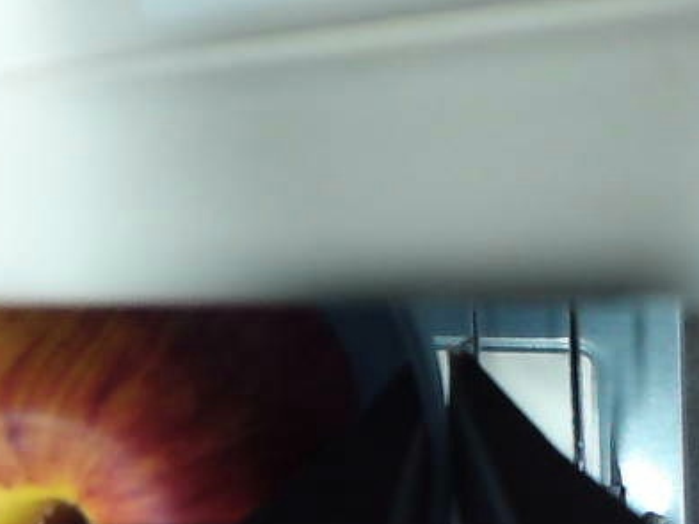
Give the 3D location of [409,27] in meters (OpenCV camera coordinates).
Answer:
(0.007, -0.029, 0.097)

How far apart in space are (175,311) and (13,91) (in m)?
0.043

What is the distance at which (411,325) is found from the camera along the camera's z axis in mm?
130

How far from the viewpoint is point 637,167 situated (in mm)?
84

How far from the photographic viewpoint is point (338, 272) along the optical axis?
4.09 inches

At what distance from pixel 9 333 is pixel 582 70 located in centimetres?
9.7

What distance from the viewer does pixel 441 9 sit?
0.094 m

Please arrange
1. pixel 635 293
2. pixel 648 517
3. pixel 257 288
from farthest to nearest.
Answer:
pixel 648 517 > pixel 257 288 > pixel 635 293

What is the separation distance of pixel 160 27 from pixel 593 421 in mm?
165

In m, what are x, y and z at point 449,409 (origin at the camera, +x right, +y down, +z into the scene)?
(0.014, 0.021, 0.115)

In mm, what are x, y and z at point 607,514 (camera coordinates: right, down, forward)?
(27, 26, 82)

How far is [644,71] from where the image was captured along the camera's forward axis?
83 millimetres

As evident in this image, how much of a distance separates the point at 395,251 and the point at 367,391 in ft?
0.163

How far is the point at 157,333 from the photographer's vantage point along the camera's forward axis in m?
0.130

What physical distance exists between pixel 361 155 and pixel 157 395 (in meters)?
0.053

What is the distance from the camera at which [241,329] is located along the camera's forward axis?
0.436 ft

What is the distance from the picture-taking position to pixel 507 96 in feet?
0.298

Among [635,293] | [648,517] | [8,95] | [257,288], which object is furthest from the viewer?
[648,517]

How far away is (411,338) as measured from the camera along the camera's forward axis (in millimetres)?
130

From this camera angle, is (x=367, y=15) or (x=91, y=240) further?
(x=91, y=240)

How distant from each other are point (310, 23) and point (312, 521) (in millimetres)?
61

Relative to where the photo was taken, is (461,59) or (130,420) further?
(130,420)

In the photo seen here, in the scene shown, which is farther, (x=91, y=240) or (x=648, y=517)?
(x=648, y=517)
